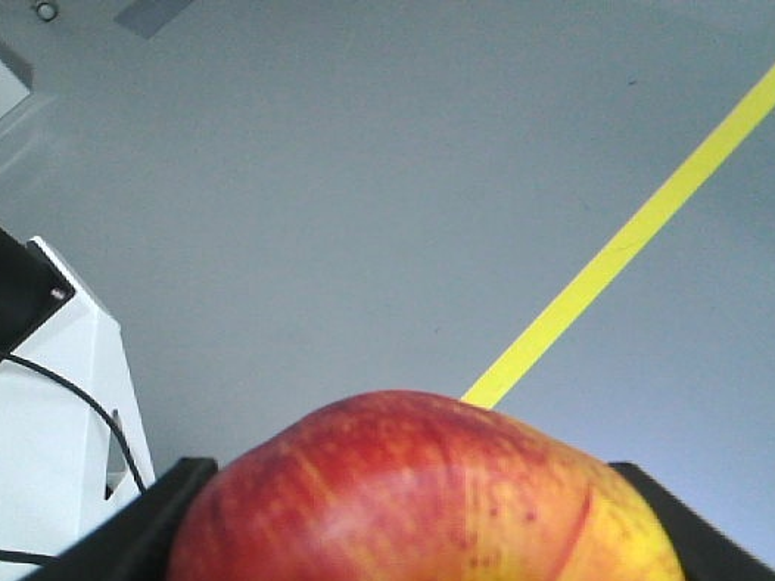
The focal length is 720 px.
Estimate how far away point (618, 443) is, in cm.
111.6
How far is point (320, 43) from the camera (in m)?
1.944
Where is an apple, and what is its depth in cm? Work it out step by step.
Pixel: (408, 552)
Opposite edges: (173, 549), (672, 549)
Size in pixels = 672 - 173 = 499 px
Actual size ~ 6.3 cm
Depth = focal length * actual size / size in pixels = 720 * 6.3 / 499 = 9.1 cm
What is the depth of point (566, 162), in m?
1.449
